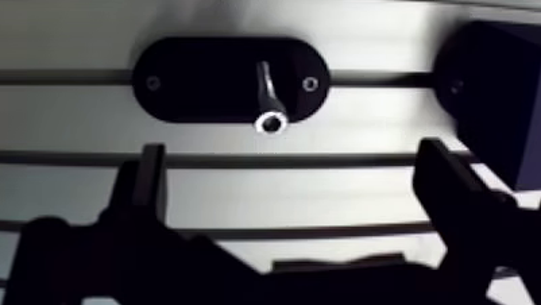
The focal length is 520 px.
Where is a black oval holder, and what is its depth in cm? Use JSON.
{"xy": [186, 81], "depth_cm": 26.1}
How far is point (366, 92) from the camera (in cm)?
28.2
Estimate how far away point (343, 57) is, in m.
0.275
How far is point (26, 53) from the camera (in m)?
0.275
